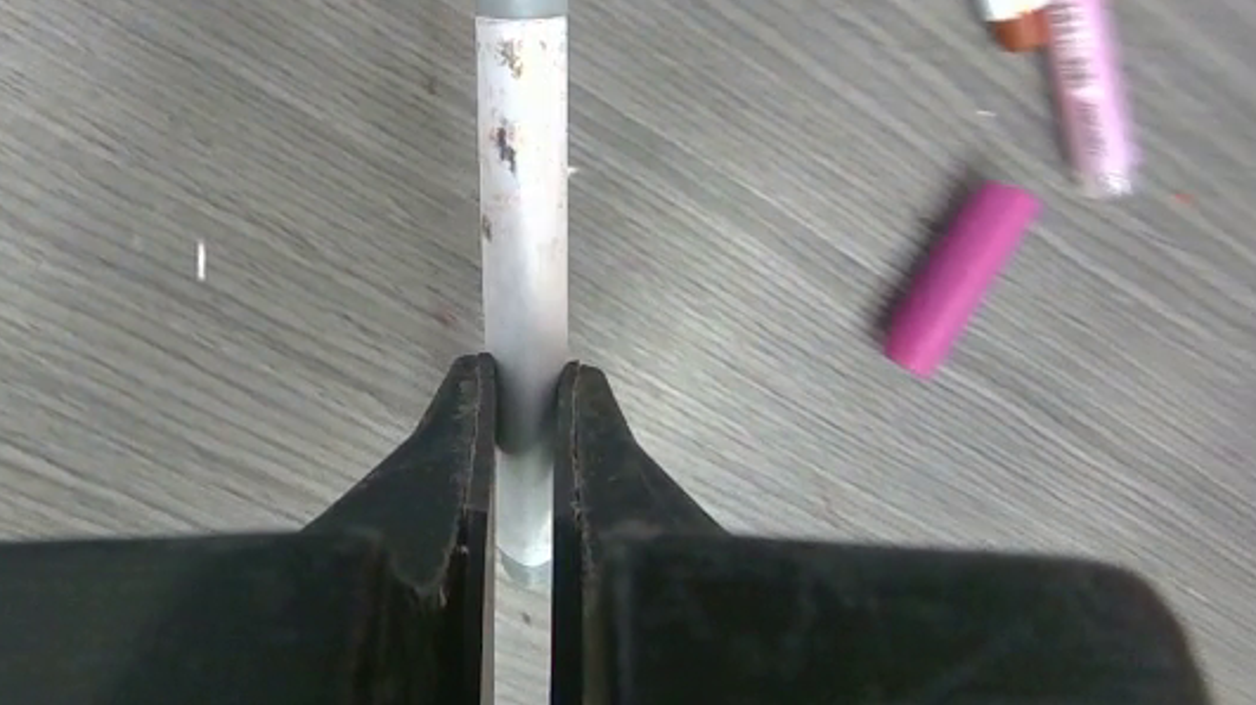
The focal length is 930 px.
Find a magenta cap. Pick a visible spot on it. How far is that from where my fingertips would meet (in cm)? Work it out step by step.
Where the fingertips would meet: at (519, 383), depth: about 14.9 cm
Magenta cap: at (987, 233), depth: about 18.3 cm
Forward = object depth - fingertip depth = 18.3 - 14.9 = 3.4 cm
Right of the fingertips: about 9.2 cm
Down from the fingertips: about -2.6 cm
Distance = sqrt(forward^2 + right^2 + down^2) = sqrt(3.4^2 + 9.2^2 + (-2.6)^2) = 10.1 cm
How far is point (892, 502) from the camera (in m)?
0.209
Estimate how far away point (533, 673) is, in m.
0.203
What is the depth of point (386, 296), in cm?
17.5
